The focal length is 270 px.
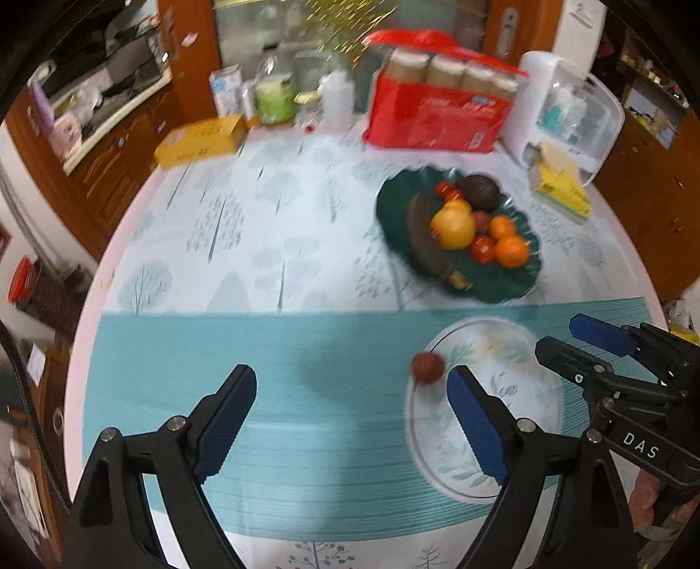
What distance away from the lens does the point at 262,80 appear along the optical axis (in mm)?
373

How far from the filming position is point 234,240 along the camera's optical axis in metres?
0.320

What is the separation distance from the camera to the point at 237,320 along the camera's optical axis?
0.267 metres

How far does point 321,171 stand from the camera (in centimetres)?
39.4

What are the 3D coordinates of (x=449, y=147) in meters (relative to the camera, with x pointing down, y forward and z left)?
(-0.291, 0.439, -0.196)

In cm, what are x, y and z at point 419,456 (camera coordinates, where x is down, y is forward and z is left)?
(14.5, 20.9, -6.5)

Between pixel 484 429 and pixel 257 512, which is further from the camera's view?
pixel 257 512

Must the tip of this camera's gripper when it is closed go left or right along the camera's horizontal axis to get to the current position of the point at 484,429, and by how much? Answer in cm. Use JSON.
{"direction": "right", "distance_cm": 4.5}

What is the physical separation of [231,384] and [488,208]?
1.205 feet

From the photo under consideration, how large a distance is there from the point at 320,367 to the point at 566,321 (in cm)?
32.7

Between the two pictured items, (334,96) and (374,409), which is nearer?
(374,409)

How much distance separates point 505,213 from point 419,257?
0.652ft

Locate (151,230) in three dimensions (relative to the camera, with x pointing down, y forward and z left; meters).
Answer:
(-0.105, 0.332, 0.311)

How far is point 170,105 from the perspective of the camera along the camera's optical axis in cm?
106.0

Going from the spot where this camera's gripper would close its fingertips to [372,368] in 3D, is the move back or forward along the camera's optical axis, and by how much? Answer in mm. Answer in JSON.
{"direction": "forward", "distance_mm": 119}

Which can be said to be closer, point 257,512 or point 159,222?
point 257,512

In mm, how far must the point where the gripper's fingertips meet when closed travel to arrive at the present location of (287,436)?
135

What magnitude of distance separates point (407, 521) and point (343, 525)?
5.8 cm

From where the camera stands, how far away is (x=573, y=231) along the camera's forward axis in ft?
1.216

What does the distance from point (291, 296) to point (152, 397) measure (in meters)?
0.195

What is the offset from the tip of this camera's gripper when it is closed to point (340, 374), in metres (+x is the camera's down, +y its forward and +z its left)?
(0.038, 0.115, 0.007)

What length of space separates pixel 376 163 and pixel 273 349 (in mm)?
341

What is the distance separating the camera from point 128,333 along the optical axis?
0.250 metres

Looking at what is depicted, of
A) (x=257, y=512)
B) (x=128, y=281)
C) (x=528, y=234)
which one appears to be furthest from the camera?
(x=528, y=234)

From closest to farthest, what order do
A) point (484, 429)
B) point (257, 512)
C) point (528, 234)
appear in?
point (484, 429) → point (257, 512) → point (528, 234)

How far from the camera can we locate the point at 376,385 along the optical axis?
0.241 meters

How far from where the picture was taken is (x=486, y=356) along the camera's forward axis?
0.842 feet
